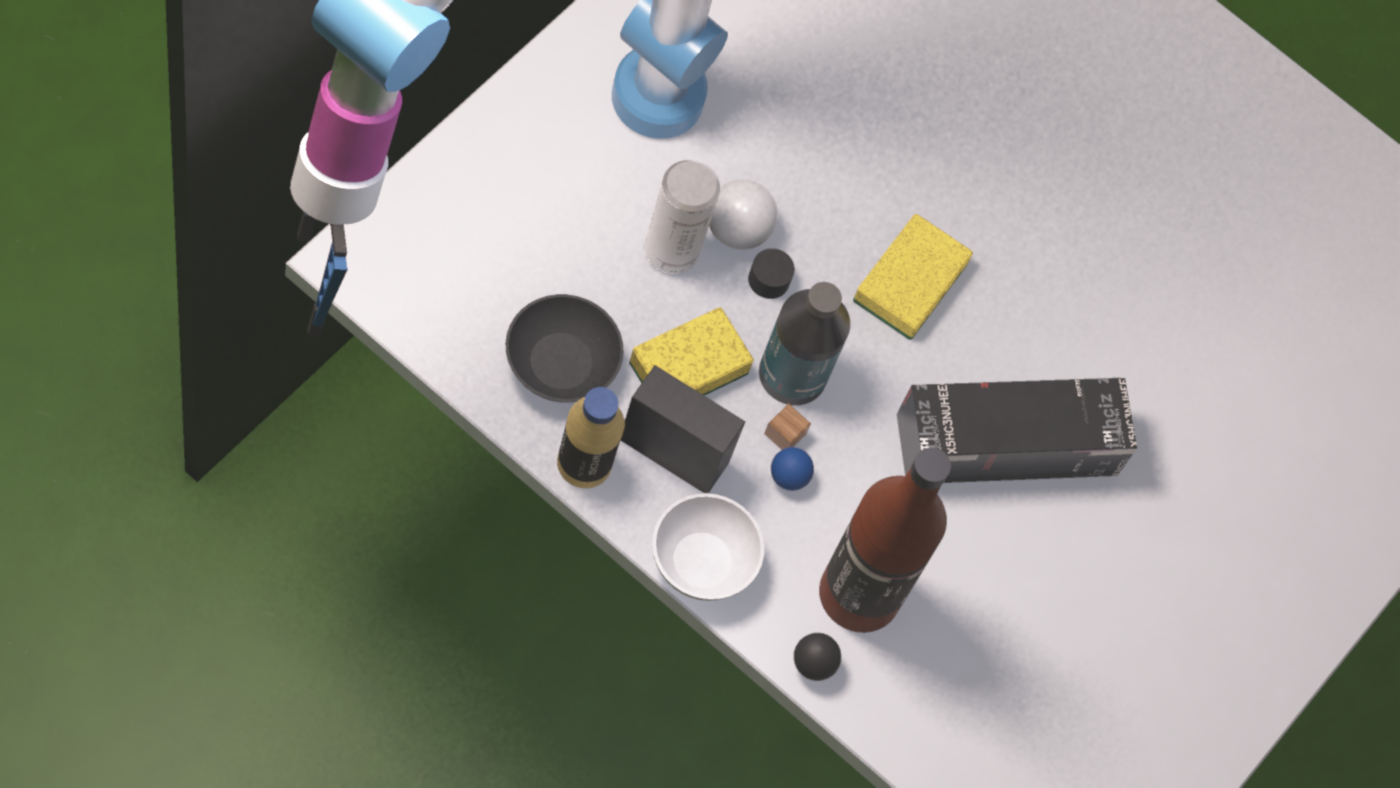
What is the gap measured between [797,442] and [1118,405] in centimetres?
29.6

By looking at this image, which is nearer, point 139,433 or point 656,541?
point 656,541

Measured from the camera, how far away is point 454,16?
2936mm

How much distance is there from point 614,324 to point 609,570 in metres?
0.75

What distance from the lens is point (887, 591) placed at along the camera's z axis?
2.50 metres

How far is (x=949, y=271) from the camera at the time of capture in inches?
107.29

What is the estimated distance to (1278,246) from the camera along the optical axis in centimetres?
282.2

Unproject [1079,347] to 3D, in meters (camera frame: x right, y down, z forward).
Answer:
(0.361, -0.044, 2.744)

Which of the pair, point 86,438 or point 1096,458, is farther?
point 86,438

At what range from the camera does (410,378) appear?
2648 mm

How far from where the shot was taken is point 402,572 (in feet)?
10.85

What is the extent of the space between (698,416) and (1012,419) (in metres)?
0.30

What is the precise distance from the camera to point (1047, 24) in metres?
2.89

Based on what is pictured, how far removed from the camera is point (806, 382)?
262.8 cm

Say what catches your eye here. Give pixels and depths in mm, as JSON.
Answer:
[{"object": "ball", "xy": [792, 468], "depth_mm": 2606}]

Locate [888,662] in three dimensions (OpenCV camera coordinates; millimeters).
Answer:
(169, 240, 2584)

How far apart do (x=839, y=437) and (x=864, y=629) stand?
191 millimetres

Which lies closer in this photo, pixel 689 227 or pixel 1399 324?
pixel 689 227
